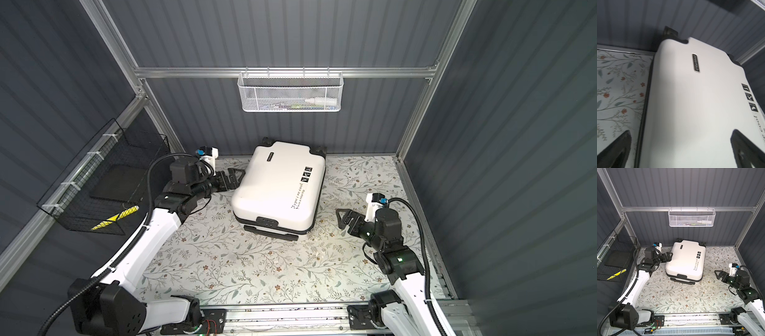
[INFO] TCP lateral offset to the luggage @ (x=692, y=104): right 2.4 cm
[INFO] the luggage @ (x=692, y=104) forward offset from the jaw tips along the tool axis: 8.9 cm
